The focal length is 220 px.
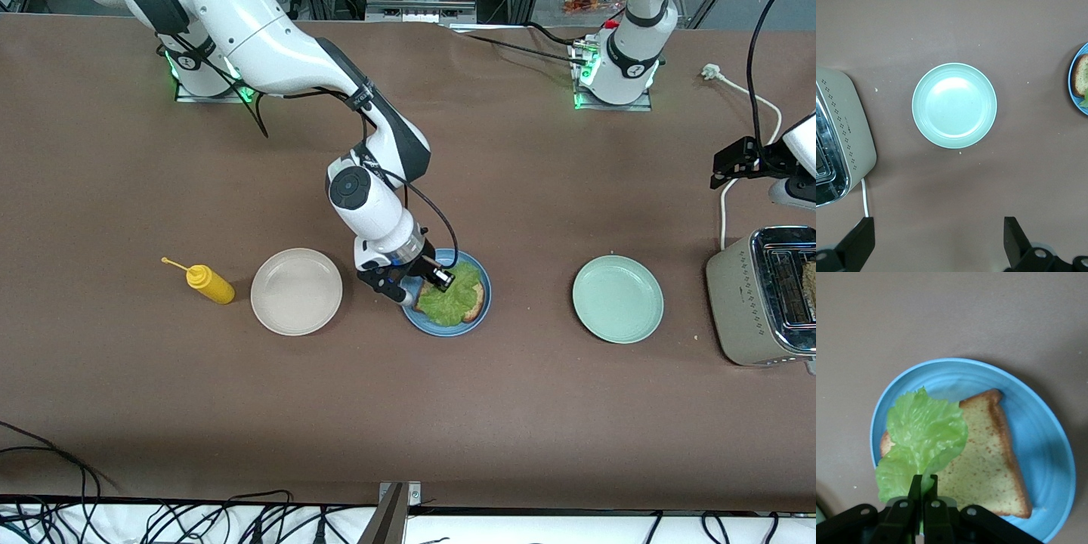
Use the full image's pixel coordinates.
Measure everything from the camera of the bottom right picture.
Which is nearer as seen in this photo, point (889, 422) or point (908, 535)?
point (908, 535)

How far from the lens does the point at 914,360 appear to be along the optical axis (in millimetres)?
230

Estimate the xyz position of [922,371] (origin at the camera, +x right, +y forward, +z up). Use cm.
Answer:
(-2.9, 21.0, 3.5)

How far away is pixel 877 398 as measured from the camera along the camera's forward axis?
0.864 feet

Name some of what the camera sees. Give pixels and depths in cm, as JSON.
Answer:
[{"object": "blue plate", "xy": [1041, 442], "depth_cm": 18.9}, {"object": "ruffled green lettuce leaf", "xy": [925, 431], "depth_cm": 16.5}]

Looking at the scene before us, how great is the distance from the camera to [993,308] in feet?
0.618

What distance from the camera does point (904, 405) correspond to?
18.4cm

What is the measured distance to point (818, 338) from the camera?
28.3cm

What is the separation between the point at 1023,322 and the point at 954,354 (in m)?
0.066

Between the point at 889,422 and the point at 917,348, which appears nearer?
the point at 889,422

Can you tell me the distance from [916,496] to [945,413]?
66 mm

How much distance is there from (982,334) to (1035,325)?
44mm

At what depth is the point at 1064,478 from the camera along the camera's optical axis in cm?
17.9

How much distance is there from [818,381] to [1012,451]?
276 mm

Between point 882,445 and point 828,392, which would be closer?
point 882,445

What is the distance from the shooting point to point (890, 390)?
0.226 metres

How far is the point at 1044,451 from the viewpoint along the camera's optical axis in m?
0.190

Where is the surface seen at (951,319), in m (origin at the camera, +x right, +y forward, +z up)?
(0.000, 0.205, 0.083)
